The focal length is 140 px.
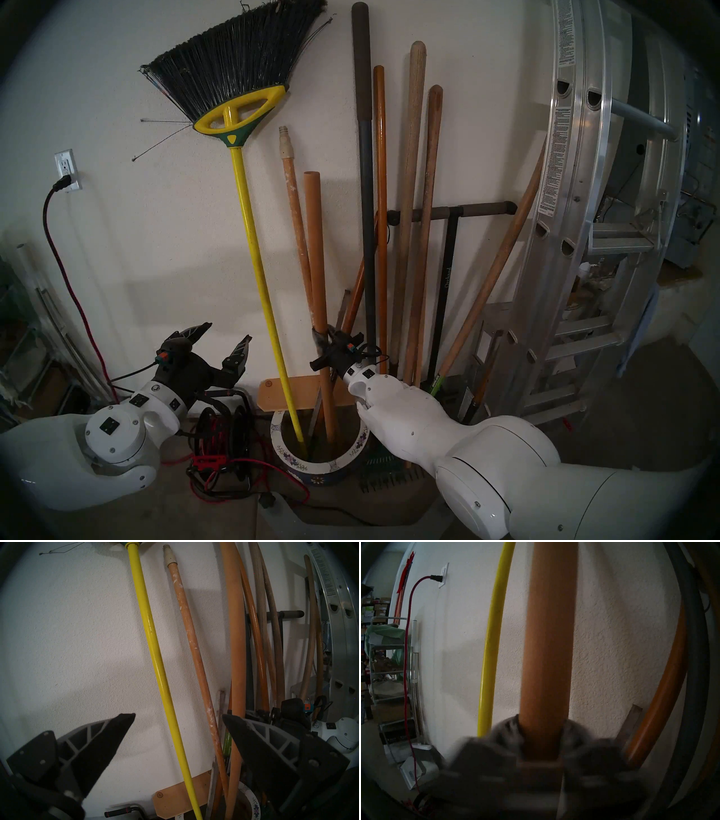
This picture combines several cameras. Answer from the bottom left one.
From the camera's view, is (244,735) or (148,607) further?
(148,607)

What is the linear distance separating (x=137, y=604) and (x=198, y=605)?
0.603 ft

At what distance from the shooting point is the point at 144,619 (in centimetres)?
27.9

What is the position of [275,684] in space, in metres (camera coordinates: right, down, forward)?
(0.376, 0.017, 0.497)

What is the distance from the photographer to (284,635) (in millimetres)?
581

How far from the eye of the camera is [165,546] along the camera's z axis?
0.317 metres

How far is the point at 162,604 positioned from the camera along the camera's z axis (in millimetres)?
373

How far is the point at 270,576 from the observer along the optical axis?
46.7 cm

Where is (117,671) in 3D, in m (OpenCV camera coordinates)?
(-0.174, -0.026, 0.381)

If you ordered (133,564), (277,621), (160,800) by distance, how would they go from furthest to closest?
(160,800), (277,621), (133,564)

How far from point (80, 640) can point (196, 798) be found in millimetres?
585

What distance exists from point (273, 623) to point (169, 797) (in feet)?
2.703

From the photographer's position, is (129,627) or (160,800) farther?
(160,800)

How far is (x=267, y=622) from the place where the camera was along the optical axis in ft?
1.702

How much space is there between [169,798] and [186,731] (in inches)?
13.37

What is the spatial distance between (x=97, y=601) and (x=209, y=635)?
13.65 inches

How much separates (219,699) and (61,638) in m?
0.533

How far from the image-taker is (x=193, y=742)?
559mm

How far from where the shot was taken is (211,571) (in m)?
0.391

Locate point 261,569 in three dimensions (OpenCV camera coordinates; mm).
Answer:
(278, -371, 375)

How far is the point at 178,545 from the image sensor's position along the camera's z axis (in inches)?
13.22

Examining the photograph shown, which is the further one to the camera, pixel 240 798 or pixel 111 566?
pixel 240 798

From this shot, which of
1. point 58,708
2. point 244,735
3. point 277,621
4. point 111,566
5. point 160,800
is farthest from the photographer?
point 160,800
